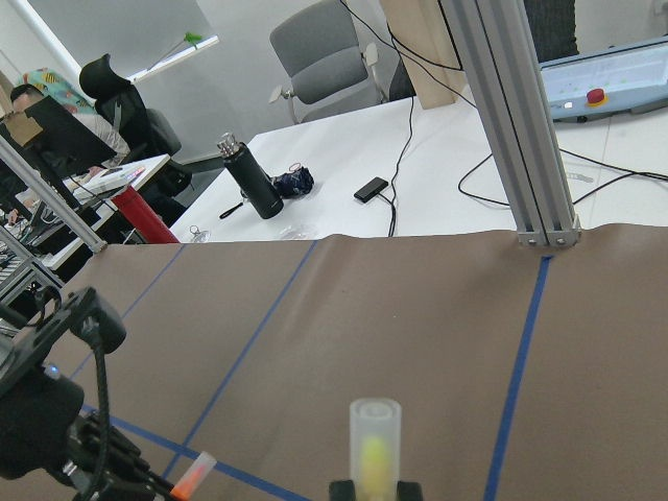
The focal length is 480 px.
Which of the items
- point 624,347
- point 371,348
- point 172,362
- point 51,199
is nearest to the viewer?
point 624,347

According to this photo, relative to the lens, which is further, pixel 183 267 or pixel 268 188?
pixel 268 188

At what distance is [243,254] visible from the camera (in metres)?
0.953

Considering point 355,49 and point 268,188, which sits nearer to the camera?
point 268,188

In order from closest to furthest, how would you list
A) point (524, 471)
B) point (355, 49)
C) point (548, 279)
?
1. point (524, 471)
2. point (548, 279)
3. point (355, 49)

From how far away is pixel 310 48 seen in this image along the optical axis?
2.569 meters

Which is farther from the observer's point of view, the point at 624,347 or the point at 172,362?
the point at 172,362

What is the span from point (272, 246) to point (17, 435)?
0.602 metres

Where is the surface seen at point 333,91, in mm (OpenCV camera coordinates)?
(-4, -861, 2635)

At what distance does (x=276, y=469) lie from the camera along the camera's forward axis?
21.59 inches

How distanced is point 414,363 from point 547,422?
159 mm

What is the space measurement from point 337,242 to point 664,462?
544 mm

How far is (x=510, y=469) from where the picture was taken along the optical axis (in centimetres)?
43.1

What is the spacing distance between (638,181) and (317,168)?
79.2 cm

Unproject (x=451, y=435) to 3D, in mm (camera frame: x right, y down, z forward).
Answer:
(117, 186, 479)

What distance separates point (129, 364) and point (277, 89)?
2.077 meters

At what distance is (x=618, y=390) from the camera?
1.427 feet

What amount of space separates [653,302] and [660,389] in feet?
0.324

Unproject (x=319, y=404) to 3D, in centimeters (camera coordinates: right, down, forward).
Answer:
(-1.7, 19.0, 58.7)

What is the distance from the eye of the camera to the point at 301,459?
21.34 inches

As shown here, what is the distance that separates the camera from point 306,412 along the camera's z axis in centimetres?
58.8

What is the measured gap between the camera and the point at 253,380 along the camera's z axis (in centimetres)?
67.4

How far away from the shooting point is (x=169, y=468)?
62.7 cm
